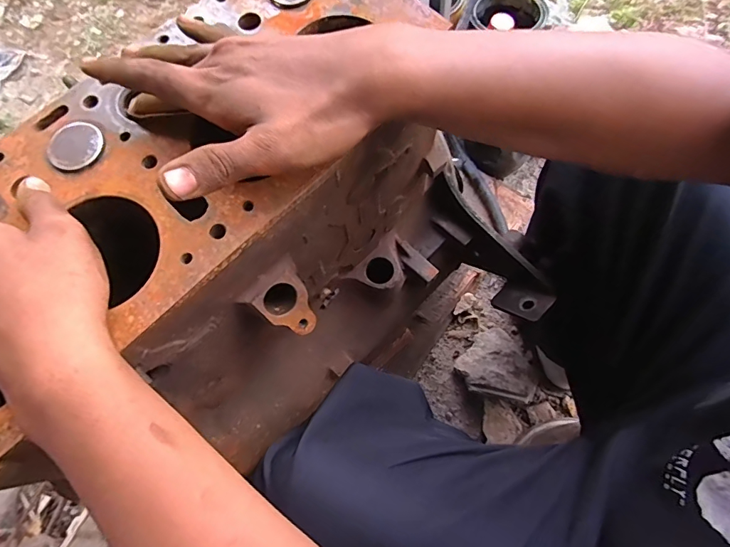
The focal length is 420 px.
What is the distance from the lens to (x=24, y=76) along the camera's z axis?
1.641m

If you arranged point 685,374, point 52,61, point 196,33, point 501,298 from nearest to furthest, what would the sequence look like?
1. point 196,33
2. point 685,374
3. point 501,298
4. point 52,61

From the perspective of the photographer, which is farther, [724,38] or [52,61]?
[52,61]

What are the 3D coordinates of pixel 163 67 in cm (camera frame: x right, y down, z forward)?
(-11.8, -12.1, 25.3)

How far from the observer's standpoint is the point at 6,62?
166.7cm

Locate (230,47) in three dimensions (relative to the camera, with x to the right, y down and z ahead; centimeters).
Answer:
(-7.8, -13.2, 25.1)

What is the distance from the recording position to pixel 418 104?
0.241 meters

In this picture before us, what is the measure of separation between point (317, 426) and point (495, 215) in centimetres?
59.7

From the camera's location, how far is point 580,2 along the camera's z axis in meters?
1.129

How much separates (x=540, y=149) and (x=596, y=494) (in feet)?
0.990

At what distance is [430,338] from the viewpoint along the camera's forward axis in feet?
2.433

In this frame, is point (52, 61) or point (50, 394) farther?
point (52, 61)

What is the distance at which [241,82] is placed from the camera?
240 millimetres

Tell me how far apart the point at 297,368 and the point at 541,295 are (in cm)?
30.4

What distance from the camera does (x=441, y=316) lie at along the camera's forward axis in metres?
0.741

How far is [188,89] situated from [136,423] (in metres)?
0.185

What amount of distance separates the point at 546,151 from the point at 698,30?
1.098m

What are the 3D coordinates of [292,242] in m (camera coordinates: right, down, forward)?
(-0.055, -0.023, 0.325)

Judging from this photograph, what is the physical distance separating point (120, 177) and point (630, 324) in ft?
1.650

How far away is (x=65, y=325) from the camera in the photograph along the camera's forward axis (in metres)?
0.209

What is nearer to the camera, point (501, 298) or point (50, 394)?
point (50, 394)

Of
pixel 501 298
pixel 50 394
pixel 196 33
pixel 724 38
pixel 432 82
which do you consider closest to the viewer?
pixel 50 394

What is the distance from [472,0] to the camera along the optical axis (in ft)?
2.619
